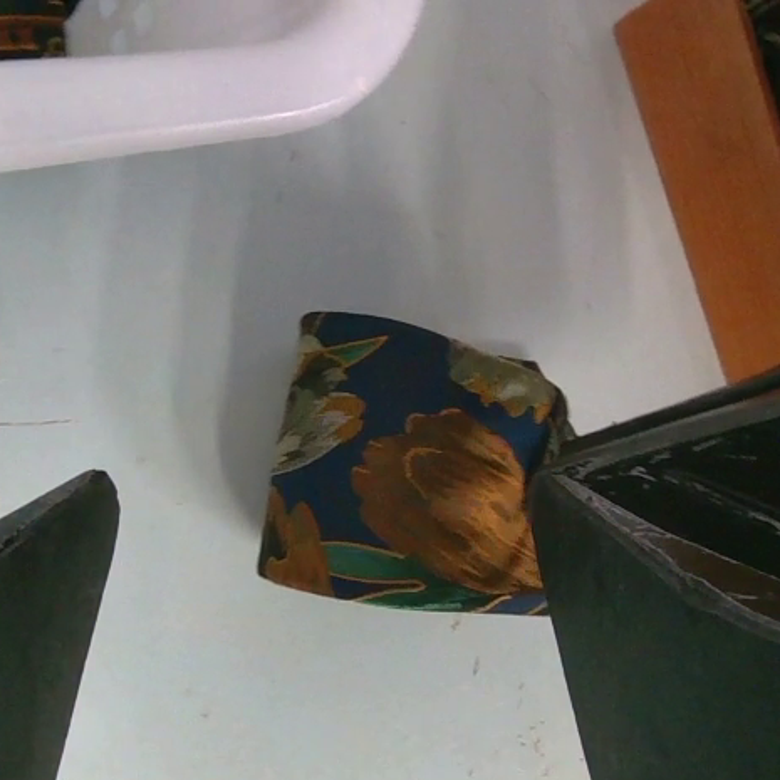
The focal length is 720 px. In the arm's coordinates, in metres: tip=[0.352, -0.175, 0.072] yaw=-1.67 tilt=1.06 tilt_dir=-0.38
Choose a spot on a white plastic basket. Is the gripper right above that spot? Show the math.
White plastic basket: pixel (183, 74)
Going straight down, the gripper lands at: (217, 488)
Error right in the picture ≈ -0.041 m
Error up in the picture ≈ 0.058 m
Picture right, in the arm's axes = (cos(yaw), sin(yaw)) = (cos(-1.67), sin(-1.67)) = (-0.099, -0.995)
Picture up, in the arm's axes = (-sin(yaw), cos(yaw)) = (0.995, -0.099)
Move = error right × picture right + error up × picture up = -0.041 × (-0.099, -0.995) + 0.058 × (0.995, -0.099) = (0.062, 0.035) m
New position = tip + move = (0.352, -0.175) + (0.062, 0.035) = (0.414, -0.140) m
Distance to move = √(0.062² + 0.035²) = 0.071 m
Lined up (within 0.02 m)? 0.071 ≥ 0.02, so no
